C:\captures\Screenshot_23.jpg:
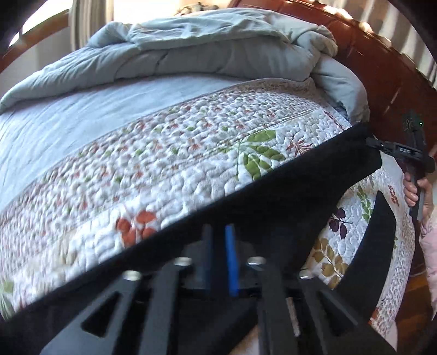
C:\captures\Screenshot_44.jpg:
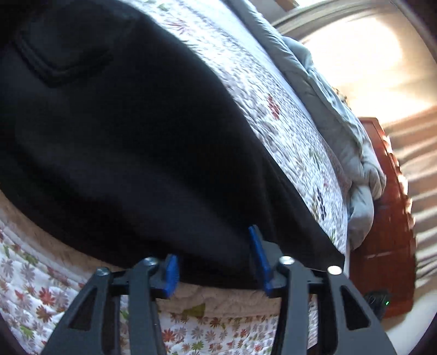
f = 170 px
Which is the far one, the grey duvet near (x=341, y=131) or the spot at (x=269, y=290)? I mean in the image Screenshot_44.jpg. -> the grey duvet near (x=341, y=131)
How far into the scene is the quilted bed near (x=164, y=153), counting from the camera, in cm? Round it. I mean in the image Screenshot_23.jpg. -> roughly 26 cm
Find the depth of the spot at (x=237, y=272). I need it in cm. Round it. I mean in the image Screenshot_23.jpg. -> roughly 7 cm
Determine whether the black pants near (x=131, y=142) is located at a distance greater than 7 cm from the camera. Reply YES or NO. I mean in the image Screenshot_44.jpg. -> YES
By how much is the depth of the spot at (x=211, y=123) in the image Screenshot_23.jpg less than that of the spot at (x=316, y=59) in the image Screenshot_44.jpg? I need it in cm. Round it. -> 99 cm
